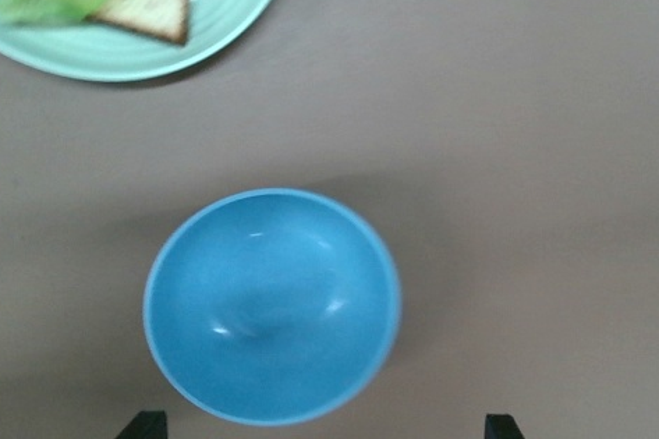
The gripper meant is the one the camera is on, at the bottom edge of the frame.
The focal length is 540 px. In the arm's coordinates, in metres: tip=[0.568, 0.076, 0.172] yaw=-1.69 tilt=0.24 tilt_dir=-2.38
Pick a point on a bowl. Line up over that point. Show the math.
Bowl: pixel (272, 304)
Spot straight below the gripper: (293, 261)
Error right in the picture ~ -0.014 m
Error up in the picture ~ -0.028 m
Picture right, in the arm's axes = (cos(yaw), sin(yaw)) = (cos(-1.69), sin(-1.69)) = (-0.119, -0.993)
Picture up, in the arm's axes = (-sin(yaw), cos(yaw)) = (0.993, -0.119)
Move = error right * picture right + error up * picture up = -0.014 * (-0.119, -0.993) + (-0.028) * (0.993, -0.119) = (-0.026, 0.017) m
Target = tip + move = (0.568, 0.076) + (-0.026, 0.017) = (0.542, 0.093) m
Length of the move = sqrt((-0.026)**2 + 0.017**2) = 0.031 m
Lined up before the move (within 0.02 m)? 0.031 >= 0.02, so no
